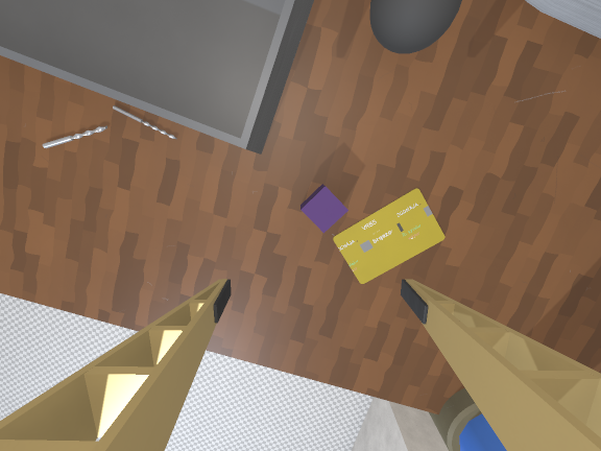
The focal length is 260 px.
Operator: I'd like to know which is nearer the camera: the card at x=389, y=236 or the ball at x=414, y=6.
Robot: the ball
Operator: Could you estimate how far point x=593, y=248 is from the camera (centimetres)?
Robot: 24.5 centimetres
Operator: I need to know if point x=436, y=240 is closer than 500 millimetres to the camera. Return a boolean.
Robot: true
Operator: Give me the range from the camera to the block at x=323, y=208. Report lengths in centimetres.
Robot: 20.8 centimetres
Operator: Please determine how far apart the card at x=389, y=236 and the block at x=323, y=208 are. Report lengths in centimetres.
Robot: 7.3 centimetres
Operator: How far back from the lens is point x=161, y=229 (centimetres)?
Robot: 23.7 centimetres
